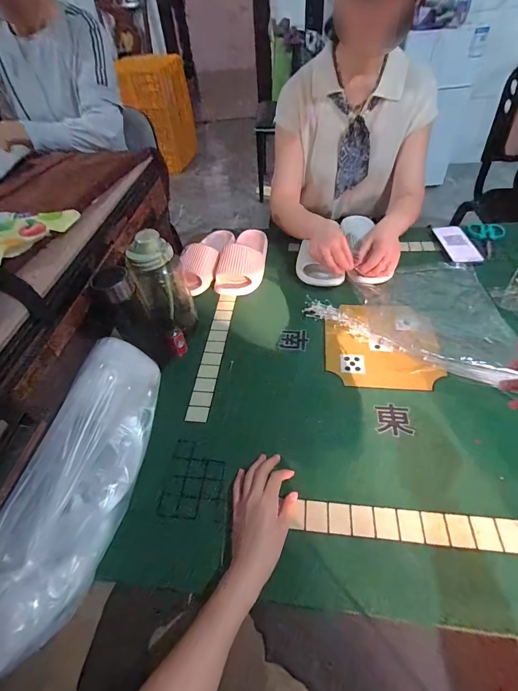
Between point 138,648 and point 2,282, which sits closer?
point 138,648

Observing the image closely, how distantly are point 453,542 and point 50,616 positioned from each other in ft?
1.67

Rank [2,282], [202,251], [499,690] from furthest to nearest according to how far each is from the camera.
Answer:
[202,251] > [2,282] > [499,690]

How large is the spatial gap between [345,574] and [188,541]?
21.7 cm

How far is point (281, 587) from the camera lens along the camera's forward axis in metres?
0.42

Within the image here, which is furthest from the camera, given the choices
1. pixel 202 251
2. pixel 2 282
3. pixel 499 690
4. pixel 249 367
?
pixel 202 251

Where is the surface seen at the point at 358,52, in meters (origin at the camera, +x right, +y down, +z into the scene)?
(0.241, -0.713, 0.827)

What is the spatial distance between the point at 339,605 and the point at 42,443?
1.416ft

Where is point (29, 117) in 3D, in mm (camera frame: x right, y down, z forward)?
(-729, -724, 1075)

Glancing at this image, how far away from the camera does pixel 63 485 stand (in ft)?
1.47

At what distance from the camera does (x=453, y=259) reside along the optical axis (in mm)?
830

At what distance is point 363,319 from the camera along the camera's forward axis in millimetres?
722

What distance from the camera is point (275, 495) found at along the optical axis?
466 millimetres

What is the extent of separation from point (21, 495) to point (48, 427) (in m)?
0.09

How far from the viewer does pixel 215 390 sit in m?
0.65

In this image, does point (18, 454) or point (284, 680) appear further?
point (18, 454)

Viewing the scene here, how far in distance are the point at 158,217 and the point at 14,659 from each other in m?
0.83

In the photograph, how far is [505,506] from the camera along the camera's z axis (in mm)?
474

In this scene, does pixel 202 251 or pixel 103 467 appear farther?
pixel 202 251

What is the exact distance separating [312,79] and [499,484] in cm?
99.7

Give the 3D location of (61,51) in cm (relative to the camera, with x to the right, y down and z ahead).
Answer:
(-57.4, -85.3, 98.6)

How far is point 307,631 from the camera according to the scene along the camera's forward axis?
0.40 metres

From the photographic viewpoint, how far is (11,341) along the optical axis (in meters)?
0.41
